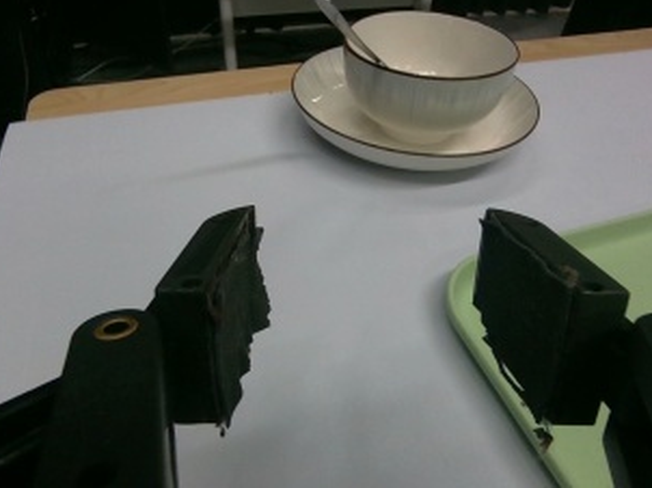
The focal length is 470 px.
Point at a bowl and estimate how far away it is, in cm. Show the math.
Position in the image: (428, 93)
Endpoints: (343, 66), (506, 89)
Size in pixels = √((506 − 343)² + (89 − 66)²) = 165 px
Physical size ≈ 10.3 cm
Depth = focal length × physical size / size in pixels = 470 × 10.3 / 165 = 29.3 cm
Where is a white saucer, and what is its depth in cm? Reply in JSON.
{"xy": [499, 128], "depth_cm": 34.1}
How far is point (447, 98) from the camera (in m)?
0.278
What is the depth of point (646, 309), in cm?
23.7
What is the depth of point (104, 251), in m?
0.257
